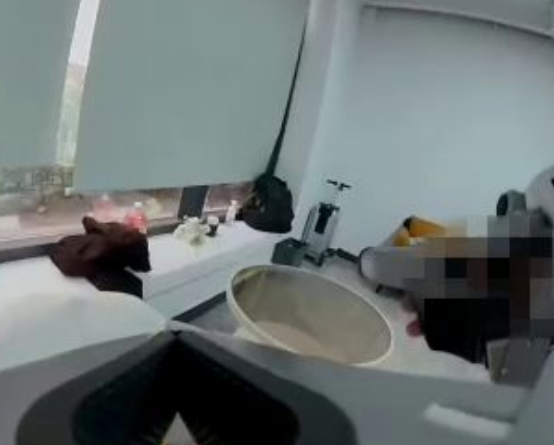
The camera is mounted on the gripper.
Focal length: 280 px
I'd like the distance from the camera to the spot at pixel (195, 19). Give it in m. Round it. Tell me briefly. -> Somewhere near 0.94 m.
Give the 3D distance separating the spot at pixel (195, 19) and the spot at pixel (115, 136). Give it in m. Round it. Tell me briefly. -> 0.62 m or so.
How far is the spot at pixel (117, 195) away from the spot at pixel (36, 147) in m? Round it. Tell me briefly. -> Around 0.65 m.
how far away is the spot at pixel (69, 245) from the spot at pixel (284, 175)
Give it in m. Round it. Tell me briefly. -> Roughly 1.74 m in a straight line.
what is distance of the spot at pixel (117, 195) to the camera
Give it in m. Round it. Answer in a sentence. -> The camera is 1.20 m from the spot at pixel (117, 195).
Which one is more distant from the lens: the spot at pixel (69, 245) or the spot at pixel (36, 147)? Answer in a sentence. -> The spot at pixel (69, 245) is deeper.
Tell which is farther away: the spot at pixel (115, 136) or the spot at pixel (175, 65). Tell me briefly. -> The spot at pixel (175, 65).
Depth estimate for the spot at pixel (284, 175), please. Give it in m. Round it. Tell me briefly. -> Close to 2.26 m.
